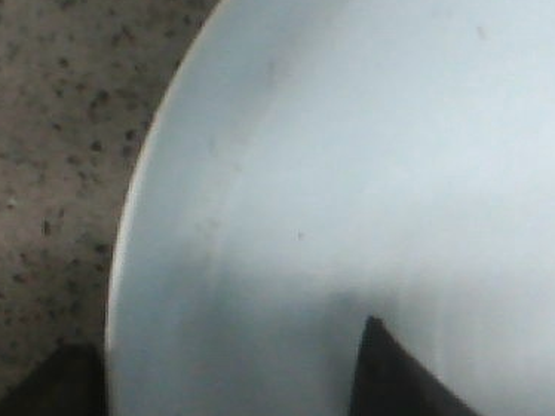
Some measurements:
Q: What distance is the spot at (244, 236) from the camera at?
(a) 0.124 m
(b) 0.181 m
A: (a) 0.124 m
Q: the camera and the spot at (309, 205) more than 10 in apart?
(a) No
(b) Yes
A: (a) No
